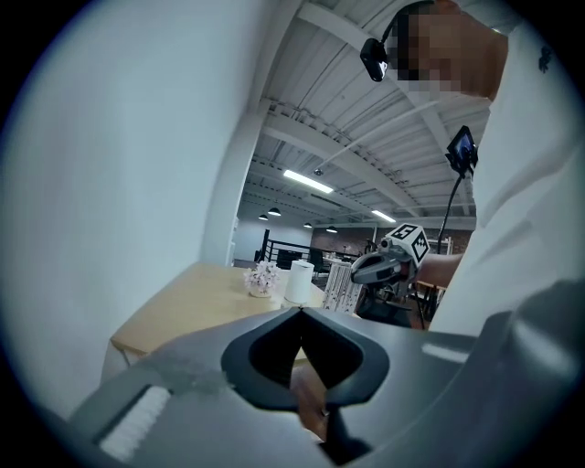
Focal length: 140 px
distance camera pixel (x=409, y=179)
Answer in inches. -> about 101.3 in
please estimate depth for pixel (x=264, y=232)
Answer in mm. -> about 4499 mm
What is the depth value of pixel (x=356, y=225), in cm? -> about 449.2 cm
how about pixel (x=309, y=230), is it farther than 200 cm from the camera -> yes
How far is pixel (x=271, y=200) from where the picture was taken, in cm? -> about 458.7 cm
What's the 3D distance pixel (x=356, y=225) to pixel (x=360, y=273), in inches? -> about 184.1 in
